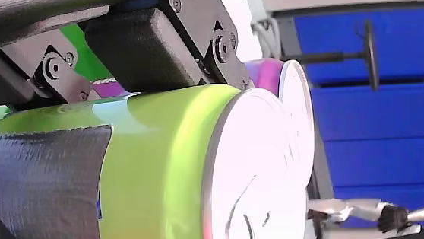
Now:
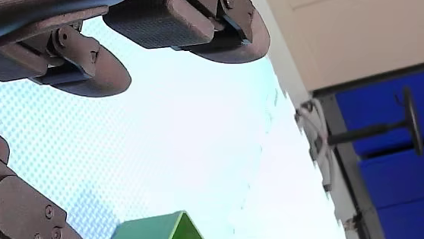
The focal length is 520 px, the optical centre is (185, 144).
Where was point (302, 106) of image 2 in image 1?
[258, 22]
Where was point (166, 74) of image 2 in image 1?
out of view
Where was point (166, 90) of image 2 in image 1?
out of view
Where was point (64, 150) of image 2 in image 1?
out of view
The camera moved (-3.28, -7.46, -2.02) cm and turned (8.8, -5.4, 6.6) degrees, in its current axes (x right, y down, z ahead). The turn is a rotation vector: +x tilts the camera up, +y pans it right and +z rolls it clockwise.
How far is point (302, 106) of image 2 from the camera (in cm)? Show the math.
Same point in image 1: (258, 22)
Lens distortion: too large to triangulate
Estimated depth ≈ 242.2 cm
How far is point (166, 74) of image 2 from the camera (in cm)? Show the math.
Same point in image 1: out of view, so can't triangulate
Estimated depth ≈ 38.4 cm
